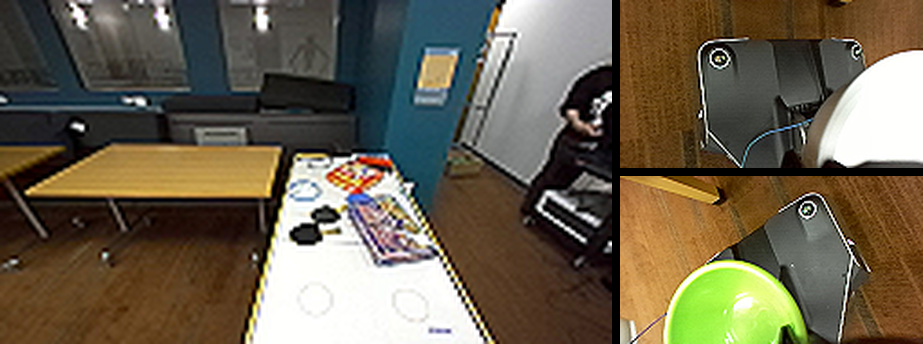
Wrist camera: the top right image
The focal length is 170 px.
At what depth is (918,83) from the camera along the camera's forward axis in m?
0.128

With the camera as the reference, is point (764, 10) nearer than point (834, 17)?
Yes

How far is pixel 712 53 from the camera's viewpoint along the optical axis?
0.462m

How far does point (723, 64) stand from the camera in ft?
1.543

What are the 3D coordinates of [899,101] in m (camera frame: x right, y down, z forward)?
(0.100, 0.014, 0.131)

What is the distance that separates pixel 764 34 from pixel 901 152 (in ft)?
2.560

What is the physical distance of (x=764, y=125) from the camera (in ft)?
1.605

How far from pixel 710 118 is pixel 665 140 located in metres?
0.361

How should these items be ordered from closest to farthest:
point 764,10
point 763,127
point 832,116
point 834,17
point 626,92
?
point 832,116, point 763,127, point 626,92, point 764,10, point 834,17

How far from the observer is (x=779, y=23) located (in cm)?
87.7

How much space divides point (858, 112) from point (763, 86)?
15.19 inches

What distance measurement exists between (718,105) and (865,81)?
1.325ft

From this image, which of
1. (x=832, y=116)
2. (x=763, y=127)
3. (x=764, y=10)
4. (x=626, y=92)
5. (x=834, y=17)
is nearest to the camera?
(x=832, y=116)

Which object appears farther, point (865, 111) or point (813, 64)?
point (813, 64)

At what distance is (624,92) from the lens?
0.621 metres

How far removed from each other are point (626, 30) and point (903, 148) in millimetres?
840

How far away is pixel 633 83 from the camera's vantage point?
24.87 inches

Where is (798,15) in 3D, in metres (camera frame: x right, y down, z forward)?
(0.148, -0.374, 0.926)

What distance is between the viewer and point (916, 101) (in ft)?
0.437

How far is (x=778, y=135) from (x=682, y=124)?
42.5 centimetres

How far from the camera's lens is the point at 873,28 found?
3.902 feet

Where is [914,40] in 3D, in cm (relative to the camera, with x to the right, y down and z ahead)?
(120.0, -36.9, 140.8)
